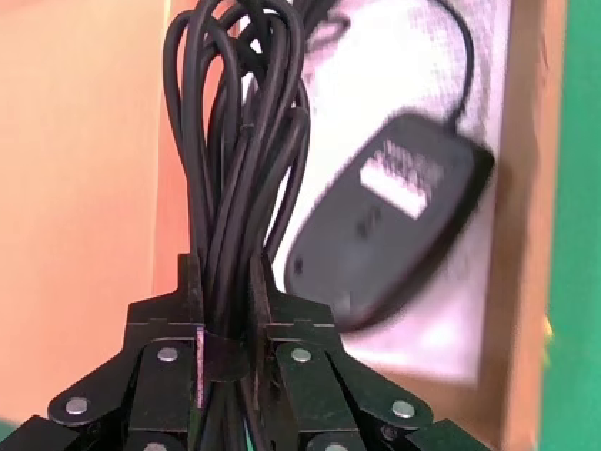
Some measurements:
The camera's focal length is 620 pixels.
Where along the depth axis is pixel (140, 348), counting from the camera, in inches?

about 4.9 inches

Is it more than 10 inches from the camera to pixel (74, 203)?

yes

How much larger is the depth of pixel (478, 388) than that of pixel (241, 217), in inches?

about 4.2 inches

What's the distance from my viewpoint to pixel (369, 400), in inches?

about 4.5 inches

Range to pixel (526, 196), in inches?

about 10.2 inches

